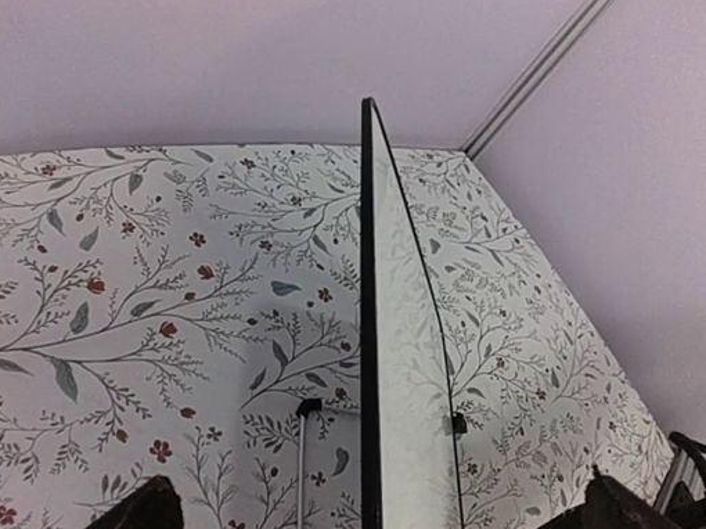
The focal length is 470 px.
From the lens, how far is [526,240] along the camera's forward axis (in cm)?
80.2

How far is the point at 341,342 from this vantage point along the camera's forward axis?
46.1 cm

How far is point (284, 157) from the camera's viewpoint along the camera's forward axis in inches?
23.55

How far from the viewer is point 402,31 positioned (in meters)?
0.564

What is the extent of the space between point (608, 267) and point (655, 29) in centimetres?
43.7

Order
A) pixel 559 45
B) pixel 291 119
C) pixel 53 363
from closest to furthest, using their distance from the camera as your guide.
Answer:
1. pixel 53 363
2. pixel 291 119
3. pixel 559 45

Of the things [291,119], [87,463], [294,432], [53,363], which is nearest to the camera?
[87,463]

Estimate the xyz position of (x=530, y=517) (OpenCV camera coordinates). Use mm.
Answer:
(187, 271, 430)

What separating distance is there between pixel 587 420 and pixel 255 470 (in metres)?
0.473

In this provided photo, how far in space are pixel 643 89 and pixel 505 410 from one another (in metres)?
0.588

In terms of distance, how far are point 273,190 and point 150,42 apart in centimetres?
22.4

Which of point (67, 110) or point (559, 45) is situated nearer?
point (67, 110)

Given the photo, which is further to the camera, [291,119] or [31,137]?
[291,119]

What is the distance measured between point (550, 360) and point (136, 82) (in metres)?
0.626

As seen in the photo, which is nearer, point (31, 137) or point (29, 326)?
point (29, 326)

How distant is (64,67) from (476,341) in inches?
21.66

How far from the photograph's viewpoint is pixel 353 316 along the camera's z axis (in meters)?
0.489

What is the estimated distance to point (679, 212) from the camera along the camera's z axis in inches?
25.72

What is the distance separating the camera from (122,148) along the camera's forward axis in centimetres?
46.7

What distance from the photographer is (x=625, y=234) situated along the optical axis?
73.1 cm

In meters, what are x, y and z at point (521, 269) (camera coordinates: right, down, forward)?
(0.271, 0.008, 0.728)

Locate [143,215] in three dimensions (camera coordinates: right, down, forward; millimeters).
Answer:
(-206, -48, 432)

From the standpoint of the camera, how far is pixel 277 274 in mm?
475
